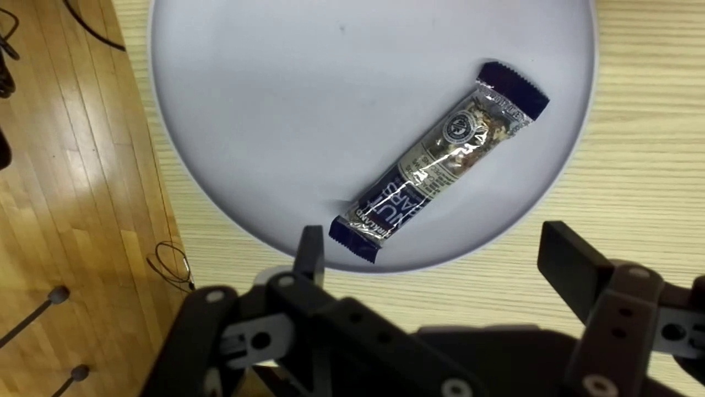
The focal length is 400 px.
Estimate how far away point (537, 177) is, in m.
0.256
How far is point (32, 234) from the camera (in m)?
1.407
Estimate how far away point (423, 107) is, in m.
0.252
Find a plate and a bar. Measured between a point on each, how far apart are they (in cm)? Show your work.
Plate: pixel (264, 126), depth ≈ 27.3 cm
Bar: pixel (423, 169), depth ≈ 25.2 cm
Difference across the image ≈ 10.9 cm
Depth difference = 27.3 − 25.2 = 2.1 cm
Straight-line distance = √(difference across the image² + depth difference²) = √(10.9² + 2.1²) = 11.1 cm
